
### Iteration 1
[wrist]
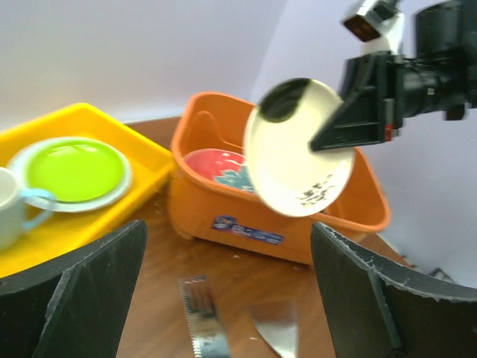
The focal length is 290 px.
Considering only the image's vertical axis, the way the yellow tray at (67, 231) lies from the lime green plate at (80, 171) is down.
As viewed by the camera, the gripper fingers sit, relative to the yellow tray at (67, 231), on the right.
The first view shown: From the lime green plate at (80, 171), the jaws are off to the right as seen in the photo.
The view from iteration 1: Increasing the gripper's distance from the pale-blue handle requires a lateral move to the right.

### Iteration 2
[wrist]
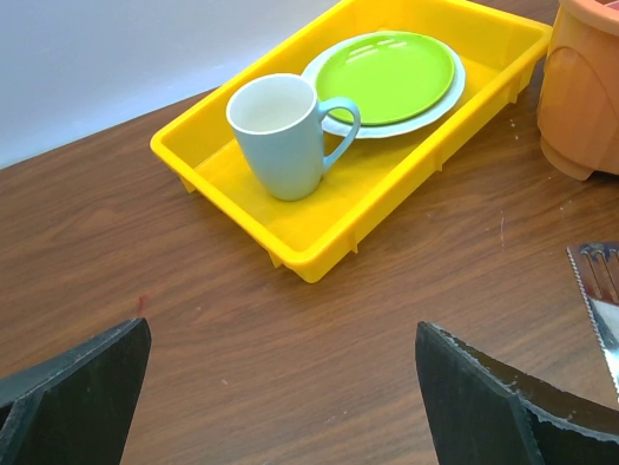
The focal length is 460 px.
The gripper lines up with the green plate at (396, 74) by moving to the right.
